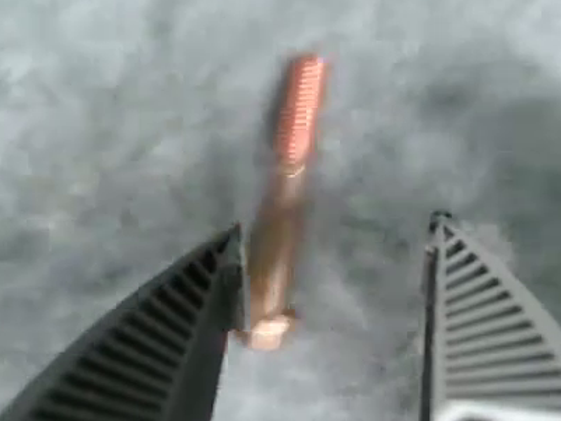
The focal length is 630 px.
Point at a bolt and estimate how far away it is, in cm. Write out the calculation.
Pixel: (284, 193)
Endpoints: (262, 350), (299, 56)
Apparent size = √((299 - 262)² + (350 - 56)²) = 296 px
Actual size ≈ 8.1 cm
Distance = focal length · actual size / apparent size = 630 · 8.1 / 296 = 17.2 cm
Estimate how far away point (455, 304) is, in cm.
10.5
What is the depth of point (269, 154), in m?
0.173
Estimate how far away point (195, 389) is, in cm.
10.0
